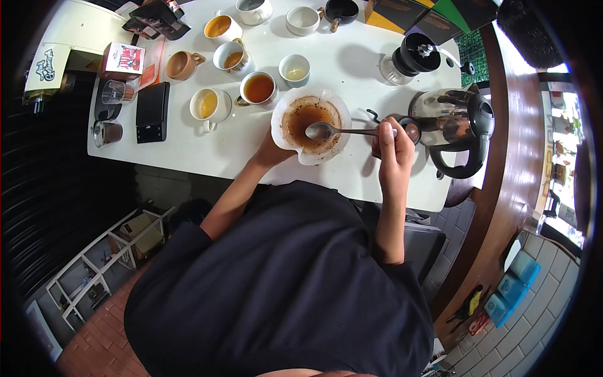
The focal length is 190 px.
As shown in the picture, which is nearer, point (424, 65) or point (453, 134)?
point (424, 65)

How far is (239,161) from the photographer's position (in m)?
0.47

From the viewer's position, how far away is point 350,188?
0.47 m

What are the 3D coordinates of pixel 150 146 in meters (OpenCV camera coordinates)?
(-0.471, -0.134, 0.492)

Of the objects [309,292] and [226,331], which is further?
[309,292]

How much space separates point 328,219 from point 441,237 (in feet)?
2.17

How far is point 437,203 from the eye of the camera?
47.0 cm

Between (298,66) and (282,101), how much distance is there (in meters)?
0.20

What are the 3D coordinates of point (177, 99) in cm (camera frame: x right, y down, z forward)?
(-34.6, -26.1, 44.9)

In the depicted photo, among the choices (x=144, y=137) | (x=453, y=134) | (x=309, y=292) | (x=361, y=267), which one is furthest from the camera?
(x=144, y=137)

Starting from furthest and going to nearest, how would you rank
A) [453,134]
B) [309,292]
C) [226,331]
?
[453,134]
[309,292]
[226,331]

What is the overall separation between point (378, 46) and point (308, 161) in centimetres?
40.2

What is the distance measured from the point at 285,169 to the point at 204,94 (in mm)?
294

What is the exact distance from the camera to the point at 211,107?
0.45m

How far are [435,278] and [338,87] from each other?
1305mm

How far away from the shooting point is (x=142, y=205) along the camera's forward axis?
1.50 meters

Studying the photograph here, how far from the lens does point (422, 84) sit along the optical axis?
39.0 centimetres

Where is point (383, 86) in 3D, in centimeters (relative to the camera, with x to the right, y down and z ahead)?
(22.7, -25.9, 40.7)

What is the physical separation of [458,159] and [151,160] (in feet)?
3.21

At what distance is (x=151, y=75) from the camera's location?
405 millimetres

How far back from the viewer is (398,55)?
29.4cm

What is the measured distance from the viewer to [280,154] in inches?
14.13

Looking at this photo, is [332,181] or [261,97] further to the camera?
[332,181]
